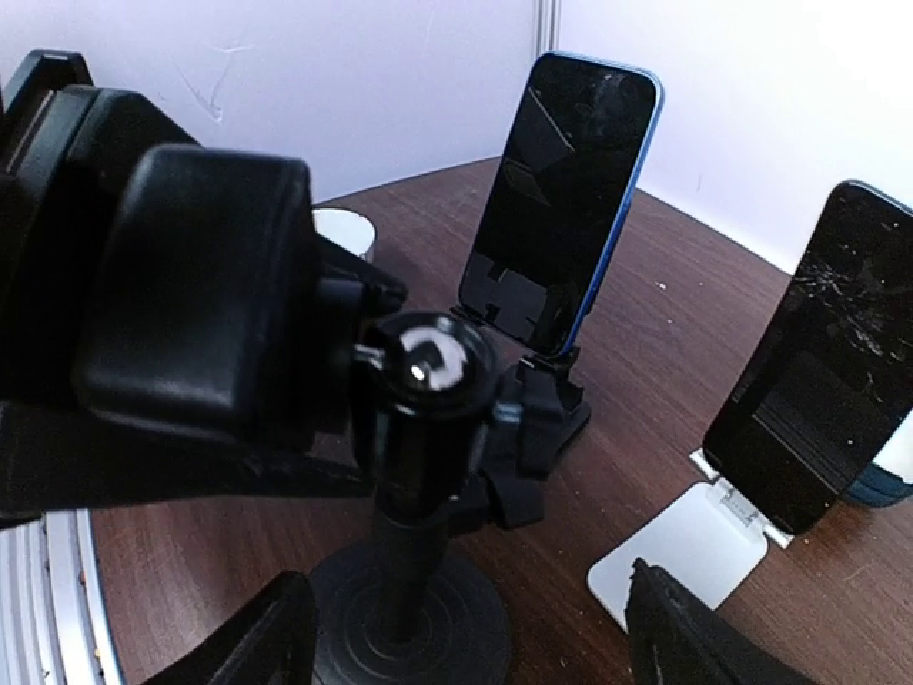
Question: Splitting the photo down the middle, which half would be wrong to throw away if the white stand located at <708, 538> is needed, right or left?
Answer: right

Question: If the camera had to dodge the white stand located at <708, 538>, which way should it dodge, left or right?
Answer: left

